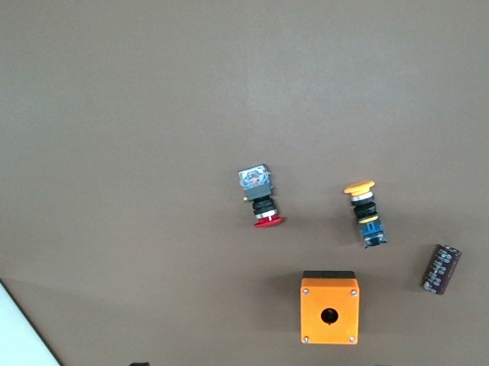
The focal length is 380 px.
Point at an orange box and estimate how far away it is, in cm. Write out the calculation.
Pixel: (331, 293)
Edges: (329, 271), (329, 343)
Size in the image = 343 - 271 = 72 px
True size ≈ 9.4 cm
Distance from the camera = focal length * true size / size in the image = 380 * 9.4 / 72 = 49.6 cm
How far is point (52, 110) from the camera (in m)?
0.50
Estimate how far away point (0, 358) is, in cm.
53.7
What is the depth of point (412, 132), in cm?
47.4
